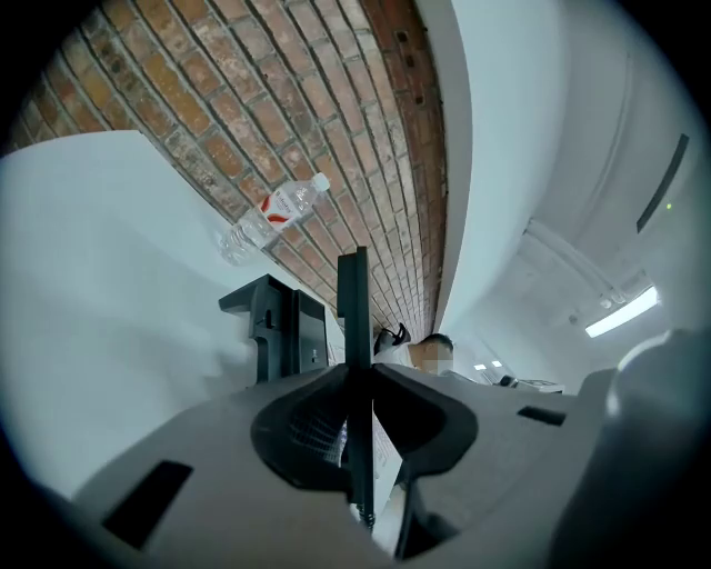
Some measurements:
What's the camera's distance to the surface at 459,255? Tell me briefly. The camera is 0.782 meters from the surface at 459,255.
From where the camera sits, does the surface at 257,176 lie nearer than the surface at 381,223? Yep.
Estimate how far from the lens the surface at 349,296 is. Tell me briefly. Around 0.110 meters.
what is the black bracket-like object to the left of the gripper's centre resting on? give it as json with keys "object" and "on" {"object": "black bracket-like object", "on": "white table"}
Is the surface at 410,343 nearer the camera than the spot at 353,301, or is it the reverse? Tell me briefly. the spot at 353,301
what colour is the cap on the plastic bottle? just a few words white
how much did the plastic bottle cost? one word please unknown
